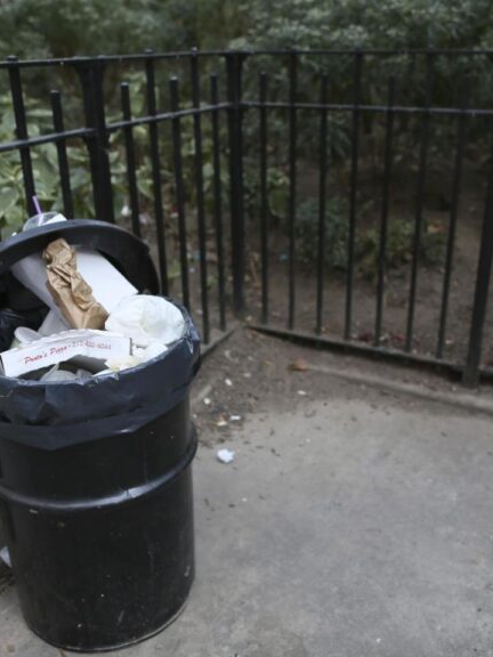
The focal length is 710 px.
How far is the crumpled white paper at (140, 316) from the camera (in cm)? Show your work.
Edge pixels: (105, 323), (185, 322)
Physical size ≈ 22.2 cm
Apparent size = √((185 - 105)² + (323 - 322)²) = 80 px
Distance = focal length × physical size / apparent size = 710 × 22.2 / 80 = 197.0 cm
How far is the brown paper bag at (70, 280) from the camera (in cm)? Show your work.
Edge pixels: (53, 240), (100, 329)
Physical size ≈ 27.1 cm
Apparent size = √((100 - 53)² + (329 - 240)²) = 101 px
Distance = focal length × physical size / apparent size = 710 × 27.1 / 101 = 190.5 cm
